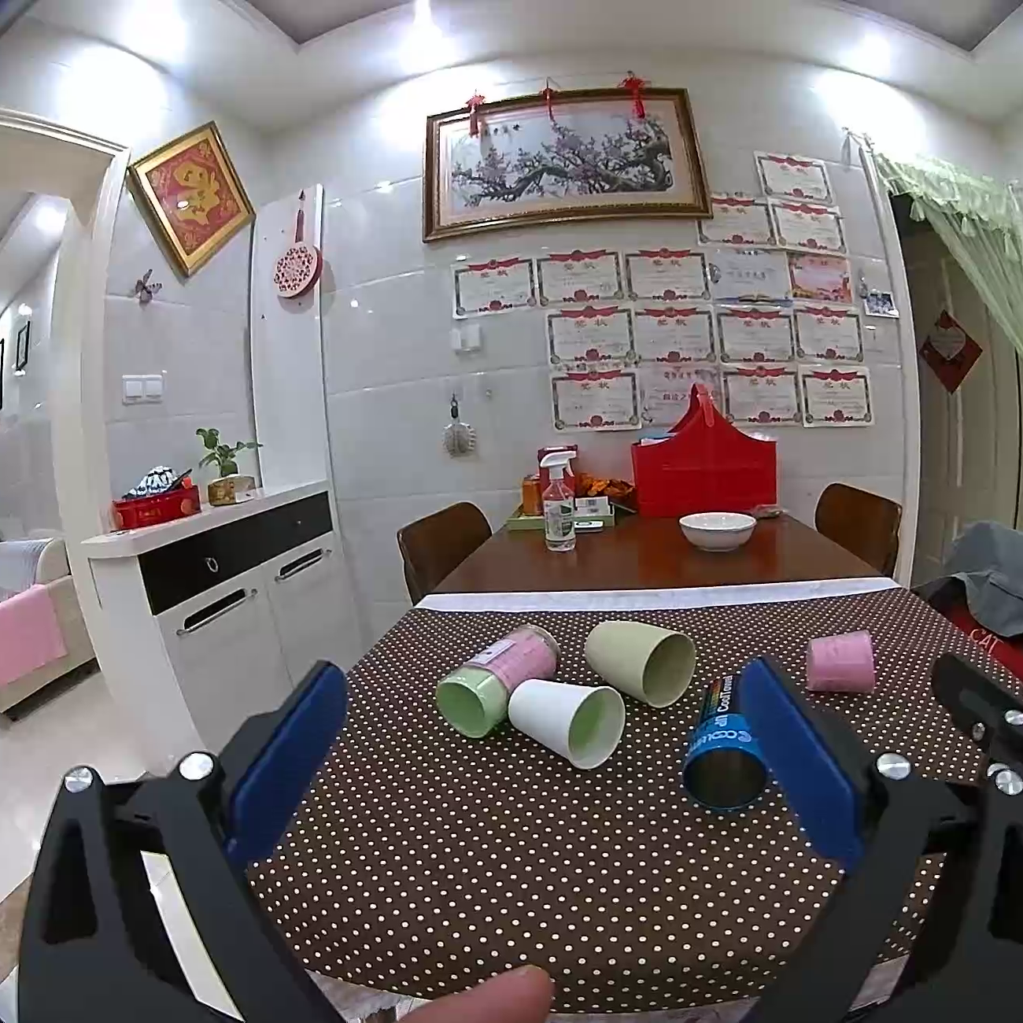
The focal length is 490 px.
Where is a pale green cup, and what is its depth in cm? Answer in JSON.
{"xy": [639, 661], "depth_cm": 44.0}
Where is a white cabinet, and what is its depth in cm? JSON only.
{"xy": [222, 582], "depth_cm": 110.5}
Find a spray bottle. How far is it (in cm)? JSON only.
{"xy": [559, 507], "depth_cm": 105.5}
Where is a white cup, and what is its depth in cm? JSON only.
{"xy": [569, 721], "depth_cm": 36.1}
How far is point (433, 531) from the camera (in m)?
1.150
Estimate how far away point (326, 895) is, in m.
0.236
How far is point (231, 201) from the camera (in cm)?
130.2
